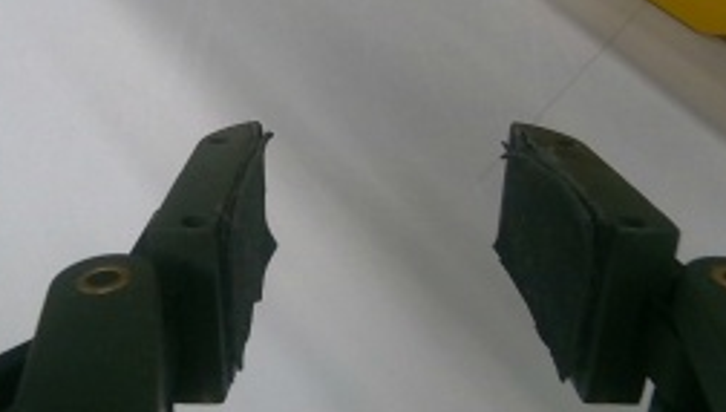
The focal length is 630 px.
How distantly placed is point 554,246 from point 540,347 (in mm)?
117

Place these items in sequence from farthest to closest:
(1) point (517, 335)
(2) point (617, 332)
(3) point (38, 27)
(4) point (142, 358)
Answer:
(3) point (38, 27)
(1) point (517, 335)
(2) point (617, 332)
(4) point (142, 358)

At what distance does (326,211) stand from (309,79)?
0.052 metres

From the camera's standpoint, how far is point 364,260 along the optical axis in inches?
8.26

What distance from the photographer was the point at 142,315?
0.067 meters

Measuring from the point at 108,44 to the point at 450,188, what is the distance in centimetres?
14.7

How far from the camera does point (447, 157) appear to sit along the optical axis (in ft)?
0.715

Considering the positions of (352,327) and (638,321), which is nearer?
(638,321)

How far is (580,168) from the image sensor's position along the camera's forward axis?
91 mm

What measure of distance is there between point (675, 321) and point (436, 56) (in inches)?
6.68

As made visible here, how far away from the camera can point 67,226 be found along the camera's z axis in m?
0.221

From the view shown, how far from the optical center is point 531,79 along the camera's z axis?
224mm

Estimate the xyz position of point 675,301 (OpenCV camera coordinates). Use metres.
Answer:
(0.036, 0.011, 0.076)

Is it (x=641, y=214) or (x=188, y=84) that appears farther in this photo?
(x=188, y=84)

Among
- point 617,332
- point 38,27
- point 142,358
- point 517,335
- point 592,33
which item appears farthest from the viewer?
point 38,27

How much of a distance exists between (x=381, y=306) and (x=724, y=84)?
140mm

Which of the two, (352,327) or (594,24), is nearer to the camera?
(352,327)

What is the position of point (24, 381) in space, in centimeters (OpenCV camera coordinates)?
(-3.1, 1.6, 5.8)

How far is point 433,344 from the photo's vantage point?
7.90 inches

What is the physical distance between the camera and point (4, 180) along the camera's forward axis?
0.748ft

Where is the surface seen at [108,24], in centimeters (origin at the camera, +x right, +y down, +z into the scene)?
(-10.4, -7.4, 24.5)

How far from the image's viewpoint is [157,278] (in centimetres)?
7.5

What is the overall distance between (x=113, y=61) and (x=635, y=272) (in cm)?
21.8
